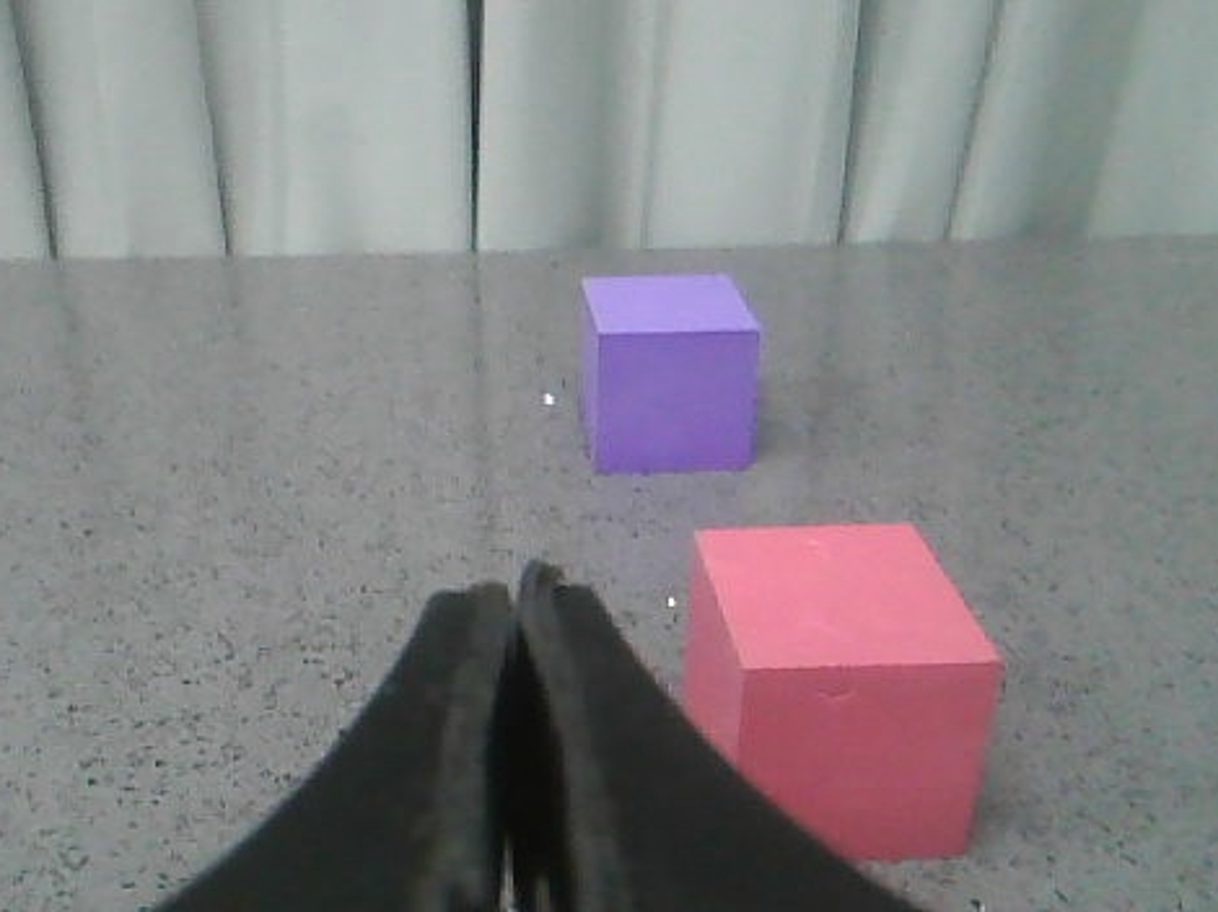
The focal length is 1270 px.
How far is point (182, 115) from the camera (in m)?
0.690
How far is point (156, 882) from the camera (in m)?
0.312
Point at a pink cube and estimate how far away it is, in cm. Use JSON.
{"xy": [846, 674], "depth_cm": 29.0}
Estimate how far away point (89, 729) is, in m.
0.364
